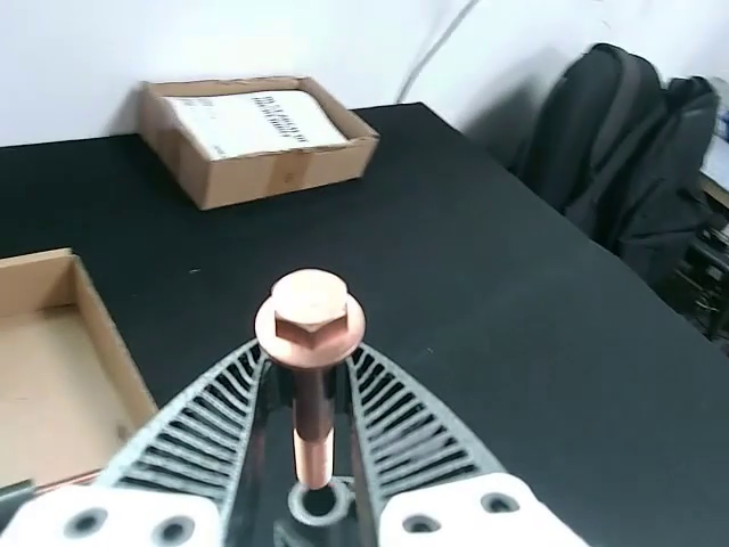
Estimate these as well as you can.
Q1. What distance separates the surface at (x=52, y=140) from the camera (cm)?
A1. 42.0cm

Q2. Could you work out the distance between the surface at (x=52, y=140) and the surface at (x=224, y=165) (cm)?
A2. 14.8cm

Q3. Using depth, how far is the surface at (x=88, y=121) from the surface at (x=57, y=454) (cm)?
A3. 28.4cm

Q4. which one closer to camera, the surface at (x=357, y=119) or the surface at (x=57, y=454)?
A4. the surface at (x=57, y=454)

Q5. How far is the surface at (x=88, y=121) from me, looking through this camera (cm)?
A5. 43.0cm

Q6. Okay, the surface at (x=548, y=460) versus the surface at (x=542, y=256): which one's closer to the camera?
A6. the surface at (x=548, y=460)

